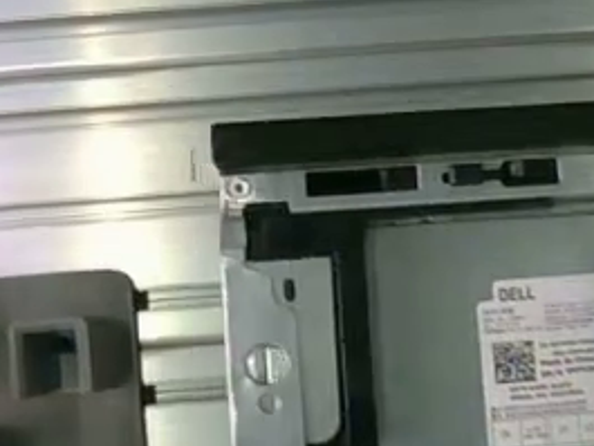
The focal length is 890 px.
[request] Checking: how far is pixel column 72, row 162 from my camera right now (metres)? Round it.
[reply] About 0.39 m from the camera.
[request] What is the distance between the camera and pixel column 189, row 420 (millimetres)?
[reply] 371 mm from the camera.
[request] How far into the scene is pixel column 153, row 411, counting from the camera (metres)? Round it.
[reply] The depth is 0.37 m.
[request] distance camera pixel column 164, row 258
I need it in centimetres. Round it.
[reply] Pixel column 164, row 258 sits about 38 cm away.
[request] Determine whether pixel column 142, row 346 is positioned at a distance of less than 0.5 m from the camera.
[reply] Yes.
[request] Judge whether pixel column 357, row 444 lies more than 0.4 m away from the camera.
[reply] No.
